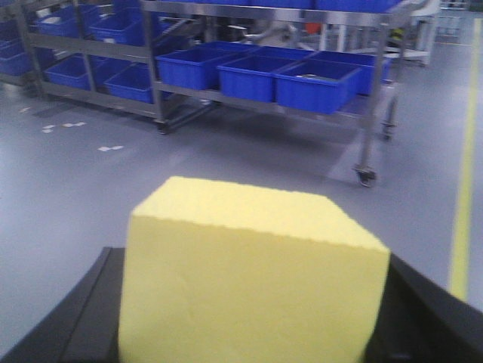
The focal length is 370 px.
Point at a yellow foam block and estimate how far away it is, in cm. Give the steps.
Position in the image: (244, 274)
Opposite edges: (124, 267), (381, 291)
Size in the image = √((381 - 124)² + (291 - 267)²) = 258 px
True size ≈ 5.5 cm
Distance from the camera = focal length · true size / size in the image = 370 · 5.5 / 258 = 7.9 cm
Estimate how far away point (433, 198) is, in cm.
193.1
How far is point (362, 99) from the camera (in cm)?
212.7
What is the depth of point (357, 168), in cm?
200.8
